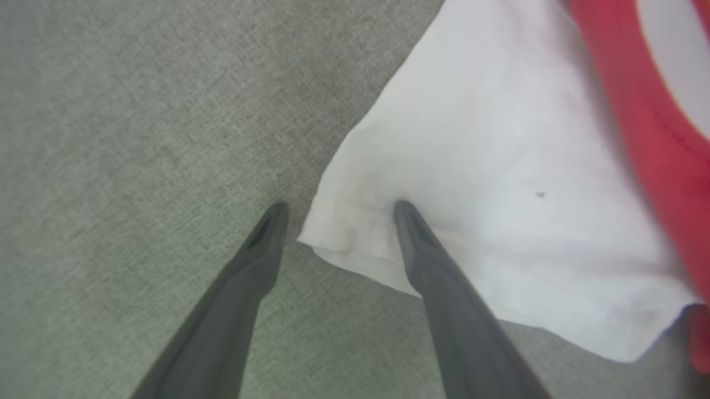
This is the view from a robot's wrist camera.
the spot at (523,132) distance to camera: 11 cm
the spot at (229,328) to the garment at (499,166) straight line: 11 cm
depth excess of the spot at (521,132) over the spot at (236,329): 5 cm
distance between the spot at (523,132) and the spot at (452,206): 4 cm
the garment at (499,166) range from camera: 11 cm
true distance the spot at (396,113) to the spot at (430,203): 4 cm
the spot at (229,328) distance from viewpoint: 6 cm
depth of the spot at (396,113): 11 cm
